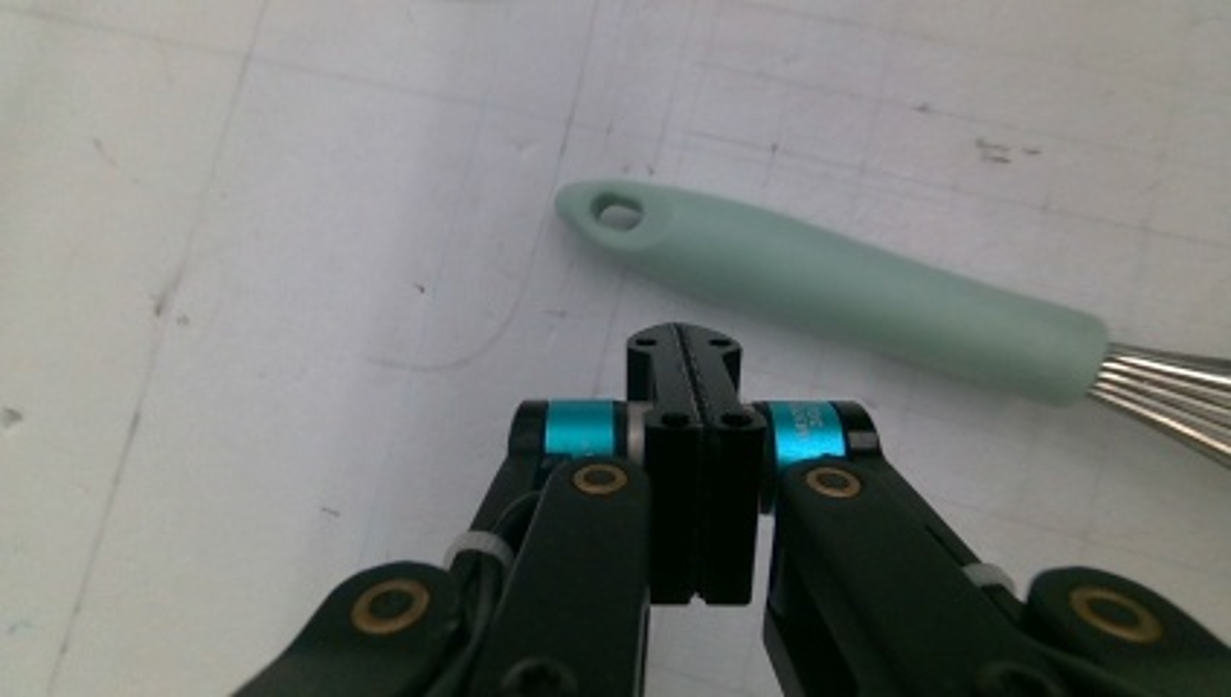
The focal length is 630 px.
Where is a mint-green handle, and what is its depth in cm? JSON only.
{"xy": [721, 248], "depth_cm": 14.9}
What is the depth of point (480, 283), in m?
0.174
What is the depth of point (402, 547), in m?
0.169
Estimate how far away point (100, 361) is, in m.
0.182
